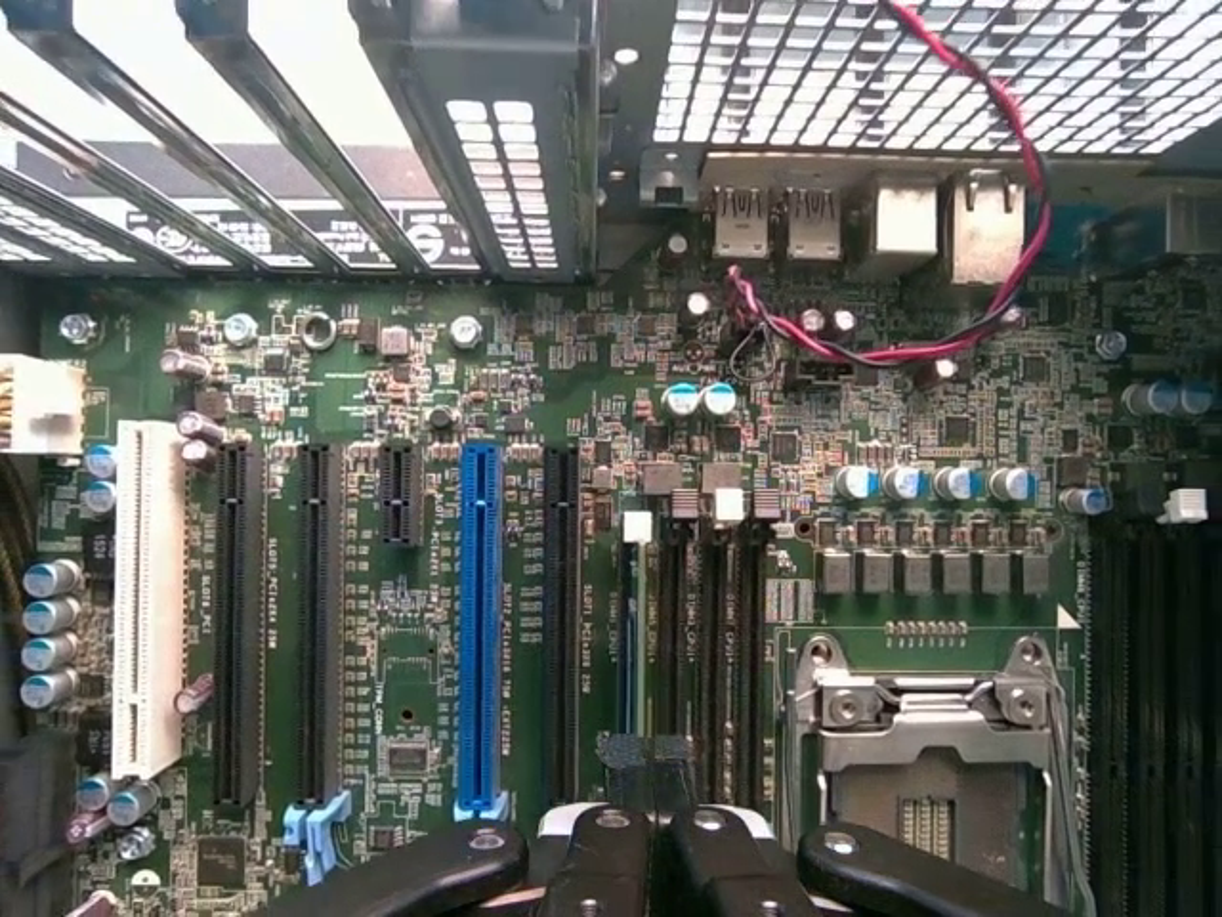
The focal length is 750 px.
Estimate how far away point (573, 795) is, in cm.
19.0
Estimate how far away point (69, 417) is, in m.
0.188
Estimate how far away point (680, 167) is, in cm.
17.0
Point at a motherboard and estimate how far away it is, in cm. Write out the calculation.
Location: (382, 478)
Endpoints: (46, 589), (1088, 576)
Size in pixels = √((1088 − 46)² + (589 − 576)²) = 1042 px
Real size ≈ 27.0 cm
Distance from the camera = focal length × real size ÷ size in pixels = 750 × 27.0 ÷ 1042 = 19.4 cm
